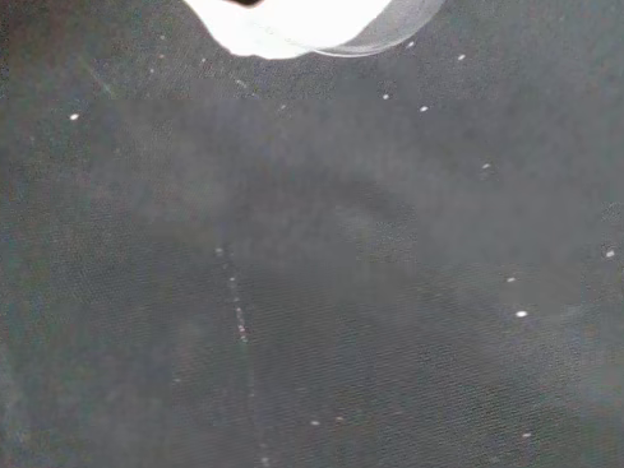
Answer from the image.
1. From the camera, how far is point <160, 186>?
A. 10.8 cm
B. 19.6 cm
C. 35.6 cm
B
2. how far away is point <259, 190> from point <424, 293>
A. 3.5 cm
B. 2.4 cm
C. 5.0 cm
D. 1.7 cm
C
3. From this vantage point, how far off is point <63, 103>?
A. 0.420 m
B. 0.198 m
B
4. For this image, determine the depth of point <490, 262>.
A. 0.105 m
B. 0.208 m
B
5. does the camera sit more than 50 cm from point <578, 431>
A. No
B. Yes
A
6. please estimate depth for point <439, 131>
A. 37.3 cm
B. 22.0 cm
B
